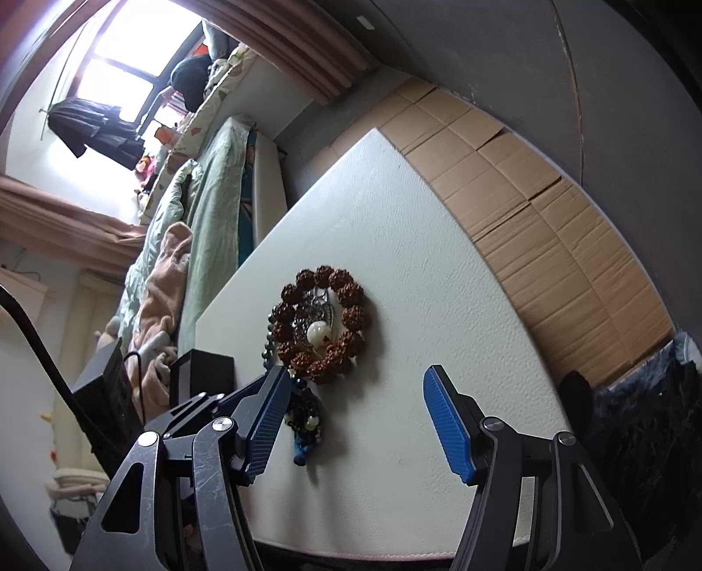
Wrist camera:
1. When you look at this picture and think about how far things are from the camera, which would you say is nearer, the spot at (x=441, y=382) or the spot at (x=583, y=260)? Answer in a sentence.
The spot at (x=441, y=382) sits closer.
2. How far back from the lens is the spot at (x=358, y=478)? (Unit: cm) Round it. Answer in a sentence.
I'd estimate 16 cm.
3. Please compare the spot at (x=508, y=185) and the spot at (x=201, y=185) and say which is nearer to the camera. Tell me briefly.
The spot at (x=508, y=185), by the look of it.
